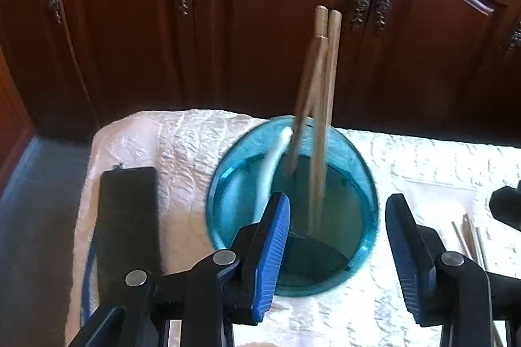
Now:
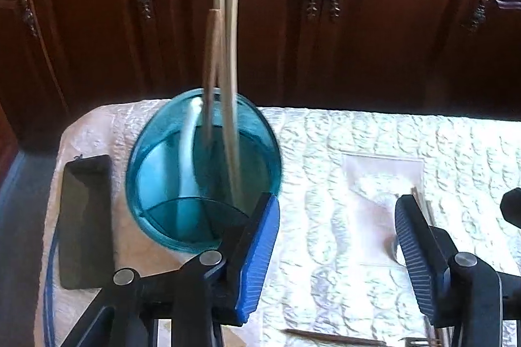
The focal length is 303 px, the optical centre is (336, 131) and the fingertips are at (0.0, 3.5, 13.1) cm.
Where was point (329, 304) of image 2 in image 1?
[392, 327]
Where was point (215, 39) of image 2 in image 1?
[318, 67]
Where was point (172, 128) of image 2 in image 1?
[255, 154]
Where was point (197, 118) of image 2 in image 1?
[285, 147]
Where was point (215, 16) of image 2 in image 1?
[320, 43]
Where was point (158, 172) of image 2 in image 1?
[231, 197]
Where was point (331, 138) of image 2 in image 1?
[395, 165]
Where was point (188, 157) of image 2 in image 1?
[267, 184]
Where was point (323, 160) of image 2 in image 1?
[386, 186]
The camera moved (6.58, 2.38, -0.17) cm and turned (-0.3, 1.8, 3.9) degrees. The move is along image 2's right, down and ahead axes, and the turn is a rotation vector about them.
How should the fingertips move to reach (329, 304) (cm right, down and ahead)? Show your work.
In image 1: (392, 327)
Lens distortion: too large to triangulate
Depth: about 25.2 cm
Right of the camera: about -0.6 cm
Down from the camera: about 16.3 cm
From the fingertips = (right, down, depth) - fingertips = (-0.6, 16.3, 25.2) - (0.0, 3.5, 13.1) = (-0.6, 12.8, 12.1) cm
Between the fingers? no
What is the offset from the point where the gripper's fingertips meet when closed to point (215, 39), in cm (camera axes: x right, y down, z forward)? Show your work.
In image 1: (318, 67)
Lens distortion: too large to triangulate
Depth: about 19.9 cm
Right of the camera: about -8.7 cm
Down from the camera: about -6.6 cm
From the fingertips = (right, down, depth) - fingertips = (-8.7, -6.6, 19.9) - (0.0, 3.5, 13.1) = (-8.7, -10.1, 6.8) cm
Between the fingers? no
